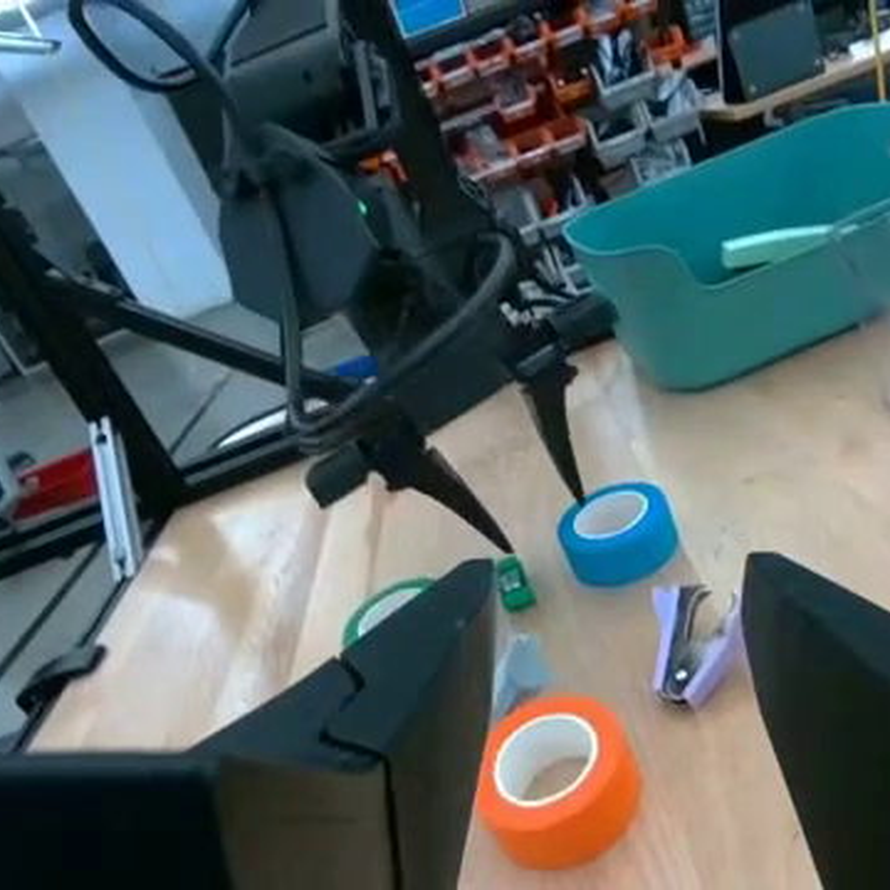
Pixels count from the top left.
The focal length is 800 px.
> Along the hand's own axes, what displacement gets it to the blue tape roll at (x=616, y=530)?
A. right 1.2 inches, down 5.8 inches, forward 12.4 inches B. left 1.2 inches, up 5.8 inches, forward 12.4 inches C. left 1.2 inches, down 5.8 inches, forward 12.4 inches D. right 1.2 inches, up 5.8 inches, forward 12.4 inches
A. right 1.2 inches, down 5.8 inches, forward 12.4 inches
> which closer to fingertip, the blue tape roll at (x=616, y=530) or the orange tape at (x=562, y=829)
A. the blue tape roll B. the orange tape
B. the orange tape
